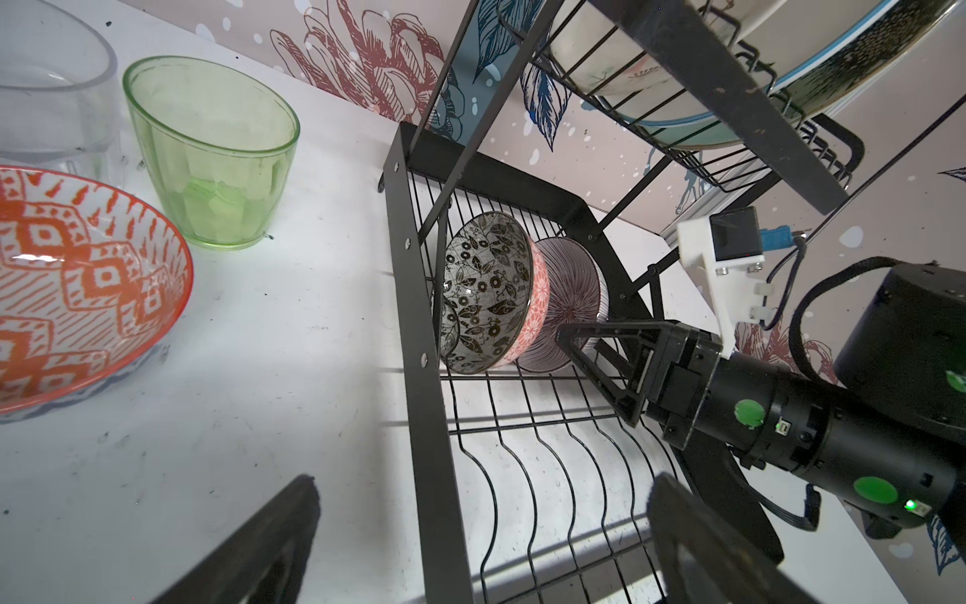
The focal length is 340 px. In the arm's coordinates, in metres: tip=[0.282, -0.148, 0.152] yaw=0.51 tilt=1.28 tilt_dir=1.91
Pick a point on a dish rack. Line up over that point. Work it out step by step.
Dish rack: pixel (535, 472)
Going straight down, the gripper lands at: (346, 569)
Error right in the image ≈ 0.129 m
Error up in the image ≈ 0.064 m
Image right, in the arm's axes = (cos(yaw), sin(yaw)) = (cos(0.51), sin(0.51)) = (0.873, 0.488)
Image up, in the arm's axes = (-sin(yaw), cos(yaw)) = (-0.488, 0.873)
Move = error right × image right + error up × image up = 0.129 × (0.873, 0.488) + 0.064 × (-0.488, 0.873) = (0.081, 0.119) m
Target = tip + move = (0.282, -0.148) + (0.081, 0.119) = (0.363, -0.029) m
Distance to move = √(0.081² + 0.119²) = 0.144 m
Already lined up (within 0.02 m)? 0.144 ≥ 0.02, so no
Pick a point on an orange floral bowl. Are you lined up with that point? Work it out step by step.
Orange floral bowl: pixel (95, 258)
Going straight down, the gripper lands at: (346, 569)
Error right in the image ≈ -0.173 m
Error up in the image ≈ 0.116 m
Image right, in the arm's axes = (cos(yaw), sin(yaw)) = (cos(0.51), sin(0.51)) = (0.873, 0.488)
Image up, in the arm's axes = (-sin(yaw), cos(yaw)) = (-0.488, 0.873)
Move = error right × image right + error up × image up = -0.173 × (0.873, 0.488) + 0.116 × (-0.488, 0.873) = (-0.208, 0.017) m
Target = tip + move = (0.282, -0.148) + (-0.208, 0.017) = (0.074, -0.131) m
Distance to move = √((-0.208)² + 0.017²) = 0.209 m
Lined up (within 0.02 m)? 0.209 ≥ 0.02, so no
